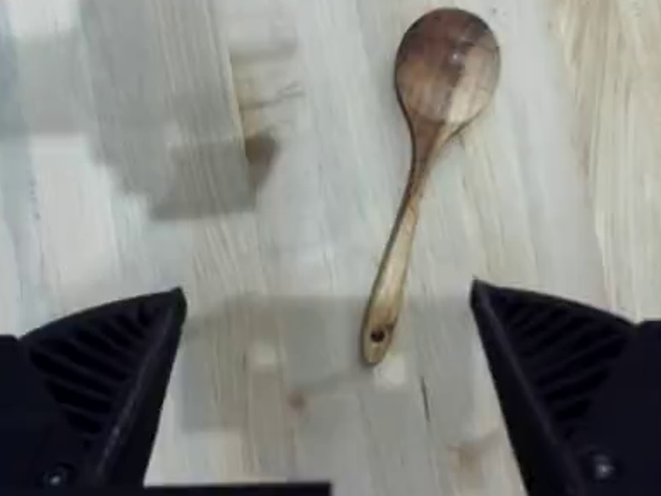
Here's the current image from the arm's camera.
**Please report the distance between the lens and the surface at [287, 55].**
42.3cm

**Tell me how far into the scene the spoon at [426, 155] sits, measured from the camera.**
42.2cm

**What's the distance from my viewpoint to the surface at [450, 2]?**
43.5cm

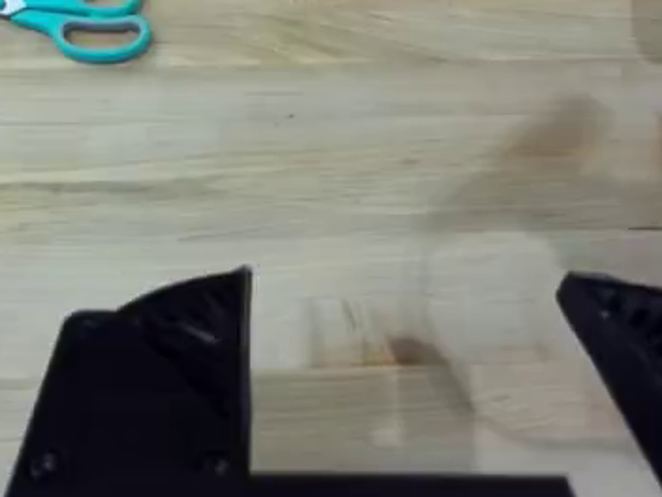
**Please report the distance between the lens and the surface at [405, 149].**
51.3cm

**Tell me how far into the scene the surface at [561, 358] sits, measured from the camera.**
48.6cm

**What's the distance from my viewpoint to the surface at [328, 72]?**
52.2cm

